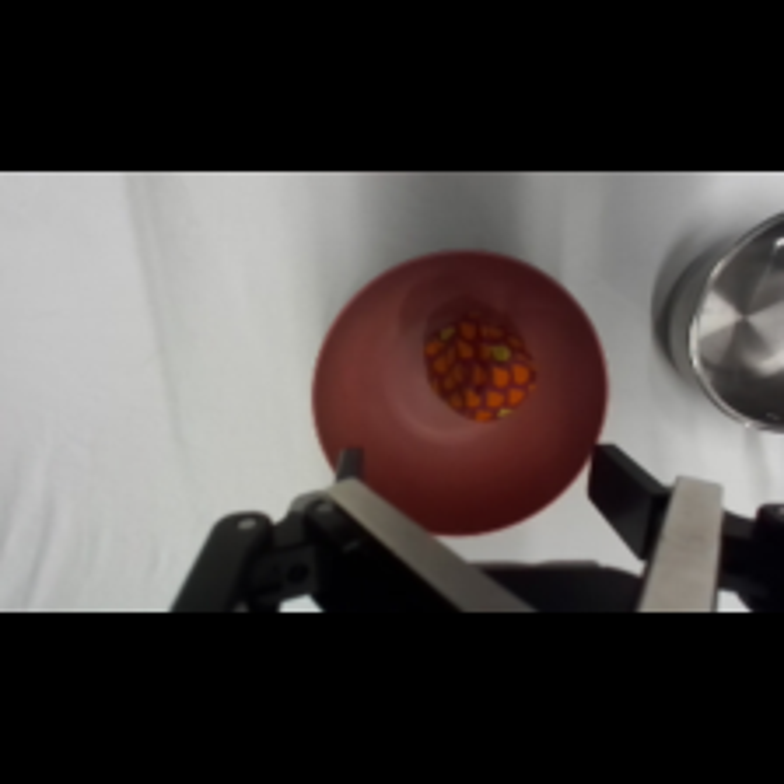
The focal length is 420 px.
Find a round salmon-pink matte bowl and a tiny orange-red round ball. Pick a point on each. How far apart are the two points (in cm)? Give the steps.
Round salmon-pink matte bowl: at (376, 411), depth ≈ 30.5 cm
Tiny orange-red round ball: at (481, 365), depth ≈ 29.5 cm
Difference in the image plane ≈ 8.0 cm
Depth difference = 30.5 - 29.5 = 1.0 cm
Straight-line distance = sqrt(difference in the image plane^2 + depth difference^2) = sqrt(8.0^2 + 1.0^2) = 8.1 cm
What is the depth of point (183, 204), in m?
0.285
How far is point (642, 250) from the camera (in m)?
0.282
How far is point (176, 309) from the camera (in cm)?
30.1
